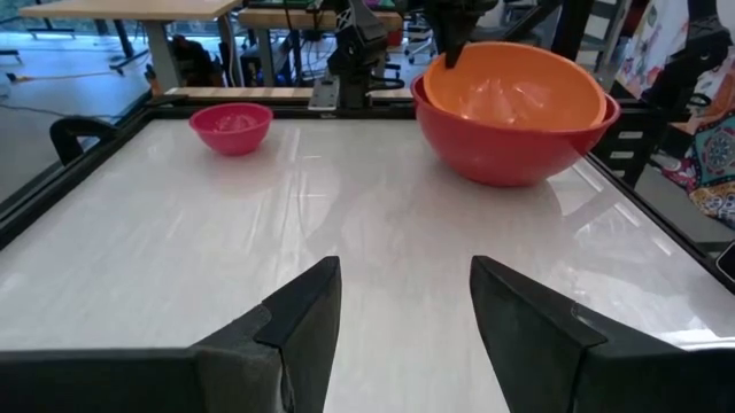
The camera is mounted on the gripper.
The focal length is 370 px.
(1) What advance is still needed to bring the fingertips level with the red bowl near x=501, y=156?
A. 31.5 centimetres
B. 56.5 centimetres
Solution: A.
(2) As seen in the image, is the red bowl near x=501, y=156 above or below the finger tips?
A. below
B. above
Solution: B.
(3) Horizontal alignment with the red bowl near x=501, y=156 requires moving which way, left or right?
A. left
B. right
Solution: B.
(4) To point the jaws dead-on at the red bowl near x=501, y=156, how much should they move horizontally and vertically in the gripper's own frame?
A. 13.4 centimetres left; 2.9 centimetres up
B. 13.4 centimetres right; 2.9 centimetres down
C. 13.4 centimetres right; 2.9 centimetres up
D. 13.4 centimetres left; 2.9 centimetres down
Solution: B.
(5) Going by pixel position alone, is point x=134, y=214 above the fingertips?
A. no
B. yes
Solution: B.
